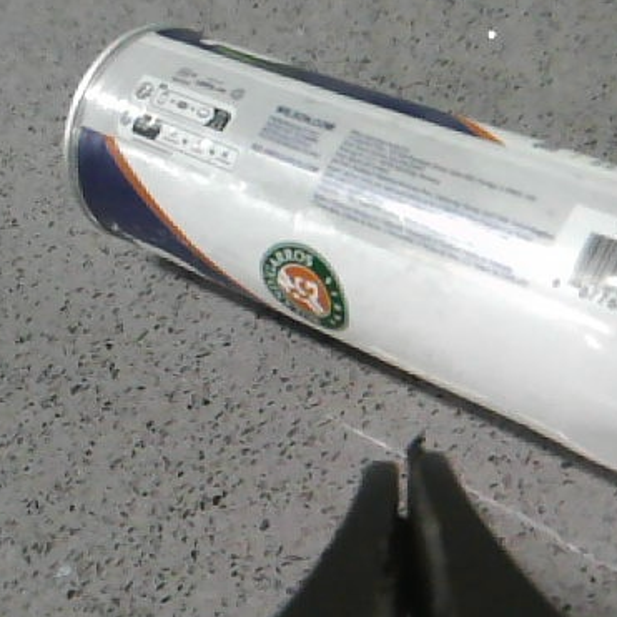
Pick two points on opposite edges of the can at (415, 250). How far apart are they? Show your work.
Actual size ≈ 6.9 cm
Edge pixels: (372, 352), (471, 120)
Size in pixels = √((471 - 372)² + (352 - 120)²) = 252 px
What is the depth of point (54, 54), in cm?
38.6
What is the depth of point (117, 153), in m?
0.239
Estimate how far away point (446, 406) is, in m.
0.250
